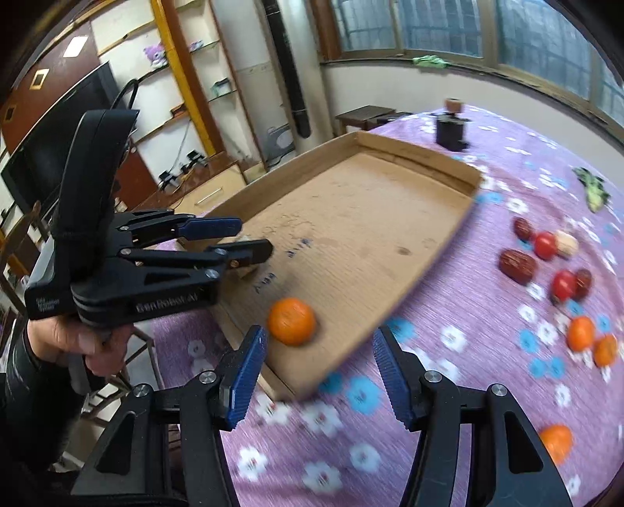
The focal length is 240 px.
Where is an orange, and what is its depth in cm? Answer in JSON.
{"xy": [291, 323], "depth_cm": 16.2}
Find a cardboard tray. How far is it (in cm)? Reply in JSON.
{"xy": [356, 217], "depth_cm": 25.1}
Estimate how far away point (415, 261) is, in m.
0.20
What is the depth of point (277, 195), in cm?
29.1
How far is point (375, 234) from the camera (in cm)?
23.2
